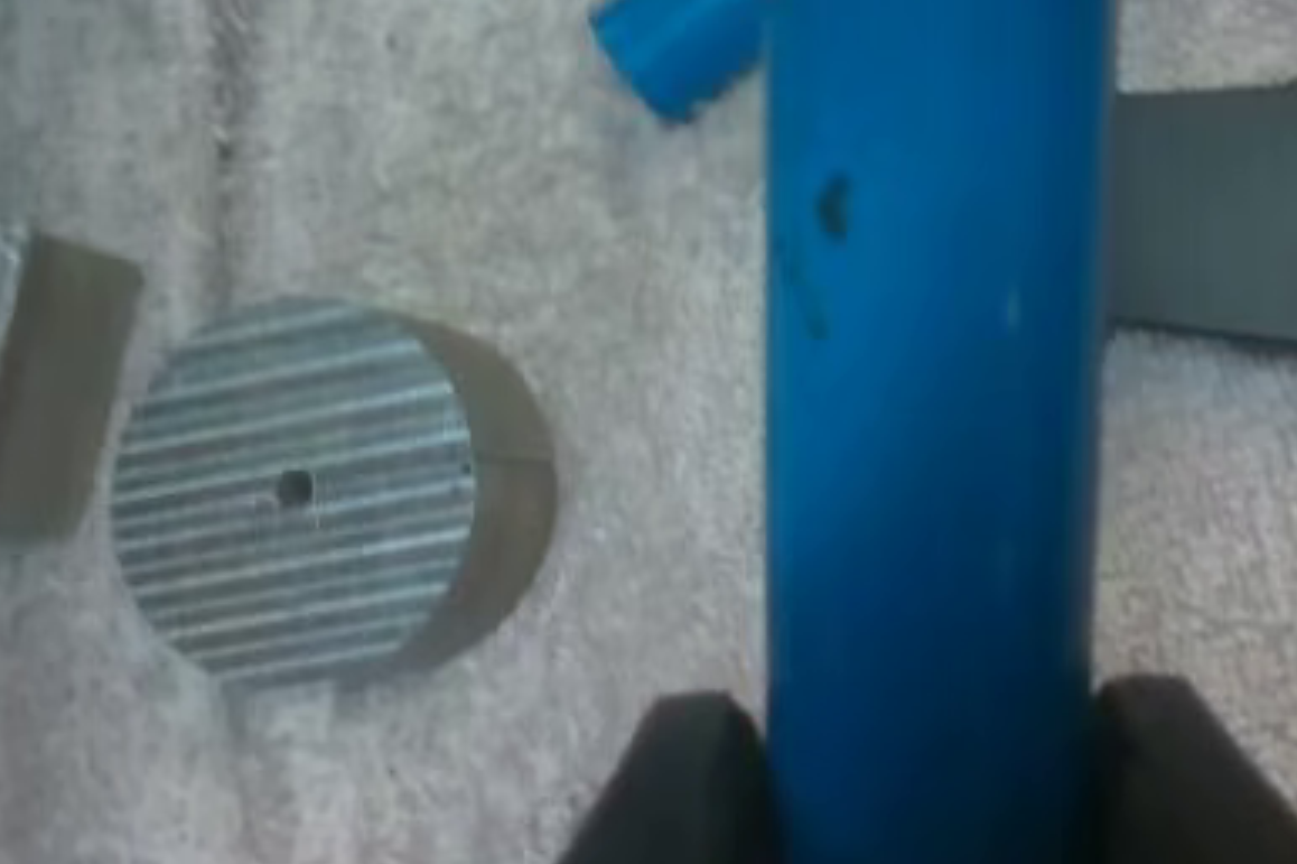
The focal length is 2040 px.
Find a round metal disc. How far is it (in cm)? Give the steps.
Pixel: (297, 489)
Opposite edges: (294, 300), (294, 680)
Size in pixels = 680 - 300 = 380 px
Physical size ≈ 4.7 cm
Depth = focal length × physical size / size in pixels = 2040 × 4.7 / 380 = 25.2 cm
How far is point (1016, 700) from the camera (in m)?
0.088
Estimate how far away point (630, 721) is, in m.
0.272
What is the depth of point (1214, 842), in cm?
7.8
